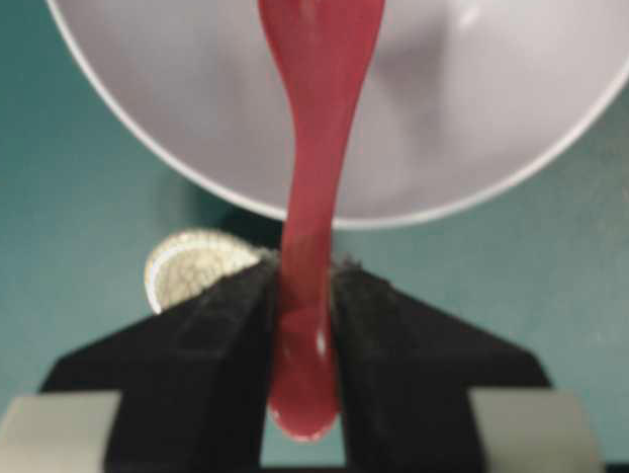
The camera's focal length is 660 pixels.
How far back from the lens is the spot at 231,61? 20.8 centimeters.
Looking at this photo, what's the depth of the spot at 390,205? 18.4 centimeters.
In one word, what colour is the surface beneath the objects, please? Teal
From this vantage point, how far off is the spoon at pixel 312,144? 16.2 centimeters.
Judging by depth only, is the spot at 140,267 nearer to the viewer than the spot at 19,18? Yes or no? No.
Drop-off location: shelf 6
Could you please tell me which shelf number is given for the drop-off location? Shelf 6
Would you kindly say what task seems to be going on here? Gripping a red utensil
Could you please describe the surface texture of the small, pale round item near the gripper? It looks bumpy or ridged, with a raised rim around its edge.
